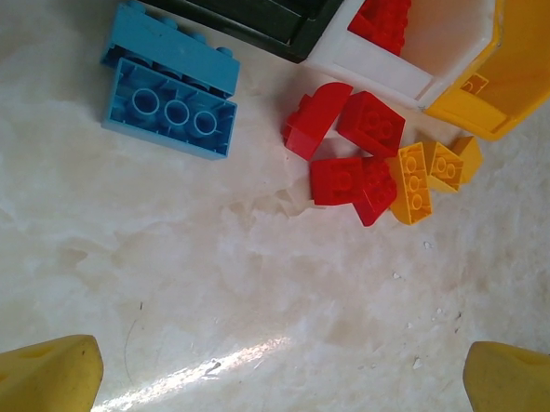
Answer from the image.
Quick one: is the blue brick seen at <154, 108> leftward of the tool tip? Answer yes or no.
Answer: yes
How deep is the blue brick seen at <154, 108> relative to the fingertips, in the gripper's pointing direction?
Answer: approximately 120 millimetres
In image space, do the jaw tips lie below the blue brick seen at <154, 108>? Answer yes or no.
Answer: yes
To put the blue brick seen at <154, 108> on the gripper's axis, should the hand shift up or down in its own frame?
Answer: up
